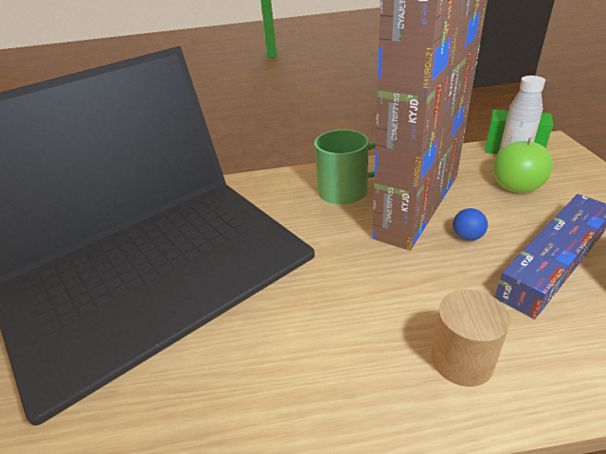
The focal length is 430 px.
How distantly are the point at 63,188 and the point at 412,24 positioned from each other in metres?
0.454

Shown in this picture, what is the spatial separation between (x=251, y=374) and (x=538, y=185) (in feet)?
1.502

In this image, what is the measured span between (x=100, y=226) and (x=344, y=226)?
0.332 metres

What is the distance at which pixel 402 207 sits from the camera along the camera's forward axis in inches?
19.85

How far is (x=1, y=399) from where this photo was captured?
16.24 inches

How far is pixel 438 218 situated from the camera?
584 millimetres

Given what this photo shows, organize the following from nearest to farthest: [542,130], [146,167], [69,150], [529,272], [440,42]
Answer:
[440,42] → [529,272] → [69,150] → [146,167] → [542,130]

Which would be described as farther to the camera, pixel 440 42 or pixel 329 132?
pixel 329 132

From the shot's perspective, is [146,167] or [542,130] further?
[542,130]

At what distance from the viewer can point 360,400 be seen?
1.262 ft

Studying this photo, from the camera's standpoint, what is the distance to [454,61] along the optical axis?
46.4 centimetres

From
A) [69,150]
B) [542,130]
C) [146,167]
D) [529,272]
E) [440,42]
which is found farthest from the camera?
[542,130]

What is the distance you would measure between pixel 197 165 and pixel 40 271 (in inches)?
9.89

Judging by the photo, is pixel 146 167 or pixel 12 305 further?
pixel 146 167

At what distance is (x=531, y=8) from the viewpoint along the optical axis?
7.788 ft

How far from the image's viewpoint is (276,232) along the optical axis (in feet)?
1.863

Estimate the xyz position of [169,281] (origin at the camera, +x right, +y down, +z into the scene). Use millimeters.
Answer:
(-160, 65, 508)

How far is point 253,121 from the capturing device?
2.465 meters

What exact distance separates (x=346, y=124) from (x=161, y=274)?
6.470 feet

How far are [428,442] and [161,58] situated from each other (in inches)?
21.65

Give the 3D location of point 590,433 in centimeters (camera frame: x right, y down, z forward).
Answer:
(23.4, 16.9, 34.7)

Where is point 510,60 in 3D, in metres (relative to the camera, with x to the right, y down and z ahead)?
(1.238, -0.996, 2.539)

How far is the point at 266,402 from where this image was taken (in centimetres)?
39.0
